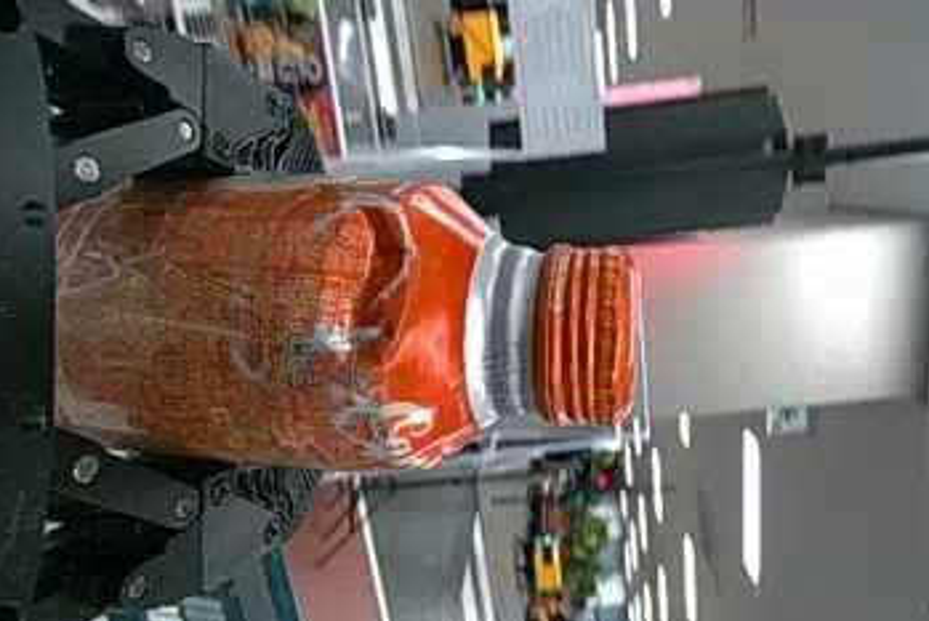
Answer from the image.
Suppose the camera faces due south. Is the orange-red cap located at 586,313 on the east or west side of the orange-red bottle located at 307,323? West
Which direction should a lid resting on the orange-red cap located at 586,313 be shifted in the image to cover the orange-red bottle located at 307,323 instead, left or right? Left
